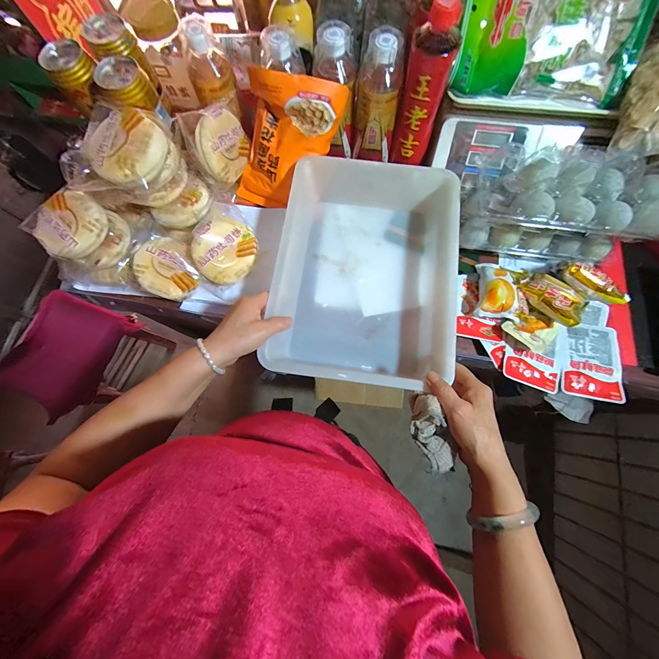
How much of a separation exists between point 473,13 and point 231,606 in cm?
68.9

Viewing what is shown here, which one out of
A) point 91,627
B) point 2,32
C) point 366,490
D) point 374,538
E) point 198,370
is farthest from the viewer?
point 2,32

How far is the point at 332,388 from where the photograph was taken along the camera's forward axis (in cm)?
78.3

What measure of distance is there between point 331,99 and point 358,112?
0.175 ft

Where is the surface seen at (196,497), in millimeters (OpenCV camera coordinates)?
(-86, 108, 187)

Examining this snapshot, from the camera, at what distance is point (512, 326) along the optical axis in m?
0.441

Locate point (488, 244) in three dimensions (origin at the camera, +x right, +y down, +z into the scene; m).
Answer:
(0.256, -0.136, 0.466)

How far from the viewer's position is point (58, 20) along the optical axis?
1.014 m

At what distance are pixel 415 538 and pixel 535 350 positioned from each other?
0.345m

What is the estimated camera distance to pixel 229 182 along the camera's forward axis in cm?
46.8

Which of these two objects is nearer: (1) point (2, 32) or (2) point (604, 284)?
(2) point (604, 284)

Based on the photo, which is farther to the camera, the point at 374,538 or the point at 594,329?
the point at 594,329

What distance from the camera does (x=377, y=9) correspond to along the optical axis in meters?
0.407

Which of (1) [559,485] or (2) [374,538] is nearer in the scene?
(2) [374,538]

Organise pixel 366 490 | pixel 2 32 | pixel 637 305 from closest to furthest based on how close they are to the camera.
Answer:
pixel 366 490 → pixel 637 305 → pixel 2 32

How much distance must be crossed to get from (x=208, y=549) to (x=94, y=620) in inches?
1.98

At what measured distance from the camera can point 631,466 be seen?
0.765 metres

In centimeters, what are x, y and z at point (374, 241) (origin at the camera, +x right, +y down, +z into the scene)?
(7.5, -14.9, 48.9)

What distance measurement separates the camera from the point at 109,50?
1.404ft

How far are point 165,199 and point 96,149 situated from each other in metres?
0.092

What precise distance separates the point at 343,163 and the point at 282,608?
0.510 metres

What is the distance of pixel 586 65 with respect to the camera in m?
0.417

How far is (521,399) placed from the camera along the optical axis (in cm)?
101.4
